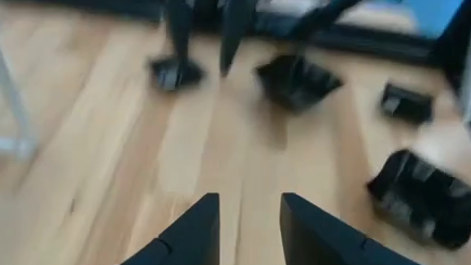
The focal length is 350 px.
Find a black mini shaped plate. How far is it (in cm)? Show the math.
Location: (296, 81)
Edge pixels: (267, 96), (320, 67)
Size in the image = sqrt((320 - 267)**2 + (96 - 67)**2) = 60 px
Physical size ~ 7.7 cm
Depth = focal length * physical size / size in the image = 350 * 7.7 / 60 = 44.9 cm
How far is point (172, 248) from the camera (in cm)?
7.0
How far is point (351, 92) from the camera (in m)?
0.462
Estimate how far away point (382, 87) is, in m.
0.477
